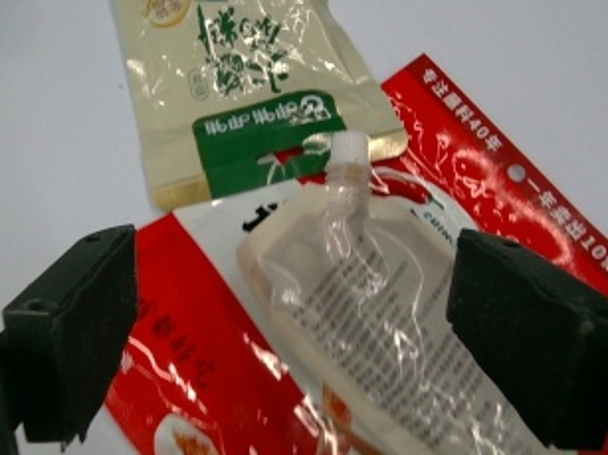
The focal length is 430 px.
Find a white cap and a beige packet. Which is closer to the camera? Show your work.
White cap: pixel (349, 143), depth ≈ 19.1 cm
Beige packet: pixel (250, 76), depth ≈ 23.1 cm
Comparison: 19.1 < 23.1
Answer: white cap
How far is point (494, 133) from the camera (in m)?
0.217
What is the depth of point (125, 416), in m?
0.161
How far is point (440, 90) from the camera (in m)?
0.226
